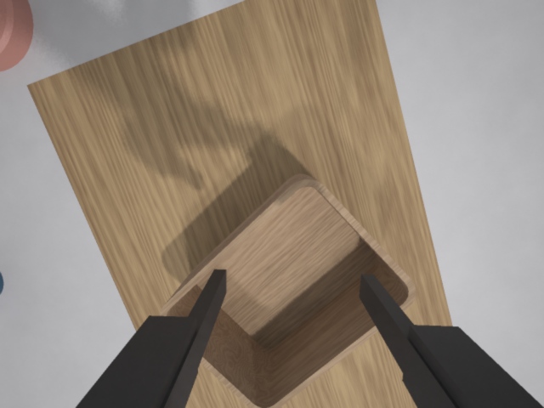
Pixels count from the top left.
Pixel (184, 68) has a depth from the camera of 23.6 centimetres.
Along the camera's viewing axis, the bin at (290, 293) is 26.6 centimetres out.
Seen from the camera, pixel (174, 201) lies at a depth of 25.7 centimetres.
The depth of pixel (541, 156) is 23.8 centimetres.
